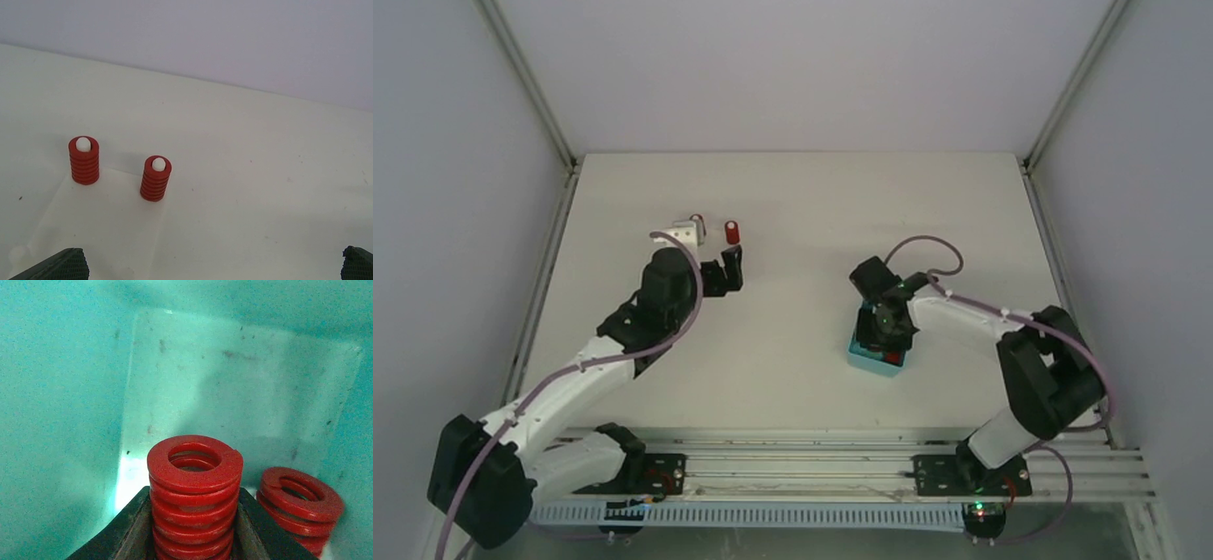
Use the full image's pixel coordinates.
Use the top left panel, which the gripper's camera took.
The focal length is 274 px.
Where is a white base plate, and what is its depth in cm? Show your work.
Location: (103, 250)
Edge pixels: (36, 228), (154, 255)
Size in pixels = √((154 − 36)² + (255 − 228)²) = 121 px
Physical size ≈ 12.2 cm
Distance from the camera = focal length × physical size / size in pixels = 274 × 12.2 / 121 = 27.6 cm
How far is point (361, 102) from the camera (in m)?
0.65
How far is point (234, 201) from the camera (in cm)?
37.8
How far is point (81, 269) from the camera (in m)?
0.09
